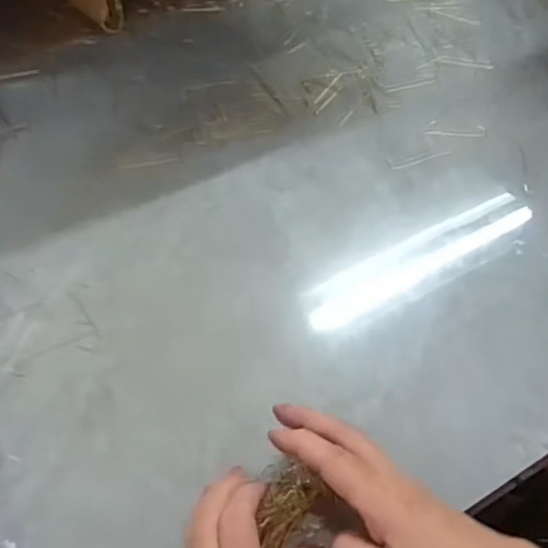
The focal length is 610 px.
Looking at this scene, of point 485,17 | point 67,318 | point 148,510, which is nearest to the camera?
point 148,510

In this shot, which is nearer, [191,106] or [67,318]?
[67,318]

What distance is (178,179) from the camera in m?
0.573

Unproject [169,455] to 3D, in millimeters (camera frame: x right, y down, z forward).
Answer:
(-70, 126, 422)

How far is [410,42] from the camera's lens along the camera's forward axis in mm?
666

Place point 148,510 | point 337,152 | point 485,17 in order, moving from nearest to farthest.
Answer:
1. point 148,510
2. point 337,152
3. point 485,17

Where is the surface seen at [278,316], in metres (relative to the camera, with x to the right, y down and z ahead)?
(0.006, 0.035, 0.484)

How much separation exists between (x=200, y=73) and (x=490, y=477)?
0.472m

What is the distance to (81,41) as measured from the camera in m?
0.697

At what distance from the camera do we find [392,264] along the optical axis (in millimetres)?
499

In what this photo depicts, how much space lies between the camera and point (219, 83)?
0.630m

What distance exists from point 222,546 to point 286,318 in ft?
0.631

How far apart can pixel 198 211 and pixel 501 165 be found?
28.5cm

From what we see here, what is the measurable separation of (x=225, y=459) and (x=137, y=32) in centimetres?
48.2

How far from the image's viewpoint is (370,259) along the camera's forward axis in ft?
1.651

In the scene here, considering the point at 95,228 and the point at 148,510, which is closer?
the point at 148,510

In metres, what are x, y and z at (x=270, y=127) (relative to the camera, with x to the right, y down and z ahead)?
(0.000, -0.140, 0.597)

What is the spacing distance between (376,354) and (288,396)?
74 mm

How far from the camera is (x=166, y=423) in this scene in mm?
435

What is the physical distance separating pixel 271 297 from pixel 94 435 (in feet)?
0.544

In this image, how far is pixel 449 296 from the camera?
48.2cm

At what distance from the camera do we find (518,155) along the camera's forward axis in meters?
0.560

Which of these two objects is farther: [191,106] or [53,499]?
[191,106]
